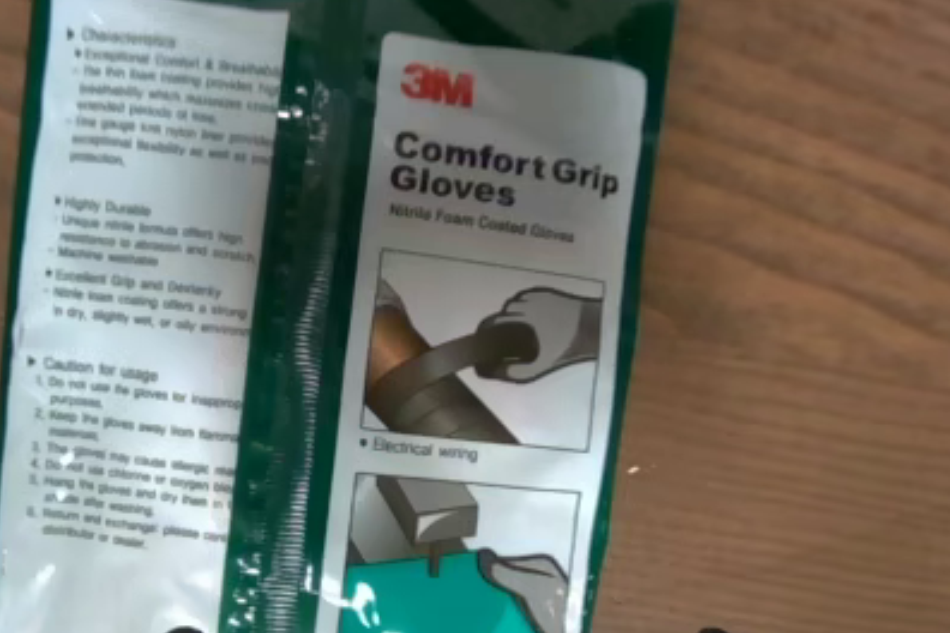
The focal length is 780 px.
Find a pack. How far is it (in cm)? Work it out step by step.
Location: (339, 142)
Edge pixels: (6, 354), (620, 410)
Span in the image = √((620 - 6)² + (410 - 354)²) = 617 px
Real span ≈ 13.3 cm
Distance from the camera = focal length × real span / span in the image = 780 × 13.3 / 617 = 16.8 cm
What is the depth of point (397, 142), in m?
0.17
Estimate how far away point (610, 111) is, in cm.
17.4
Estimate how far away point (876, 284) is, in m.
0.20
